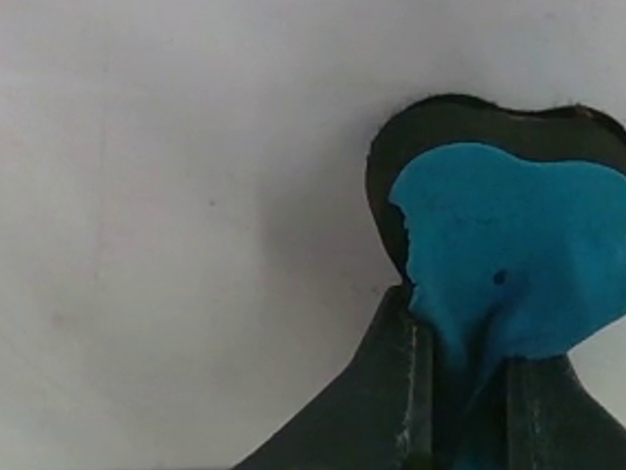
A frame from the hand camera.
Estimate how far from the lens the small blue-and-black eraser near [521, 236] is. -> roughly 116 mm
Check which of the spot at pixel [587, 315] and the spot at pixel [205, 297] is farther from the camera. -> the spot at pixel [205, 297]
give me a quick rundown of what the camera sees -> Dark gripper jaws come up from the bottom right, with a rounded, lobed piece at their tips that is blue on top and black underneath. Behind it is a plain pale surface with a few faint marks and small specks. The left side of the view is otherwise empty.
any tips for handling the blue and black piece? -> Keep a gentle, steady grip, since the blue layer's edge looks ragged and could tear further.
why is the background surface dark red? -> It isn't, it's pale whitish grey.
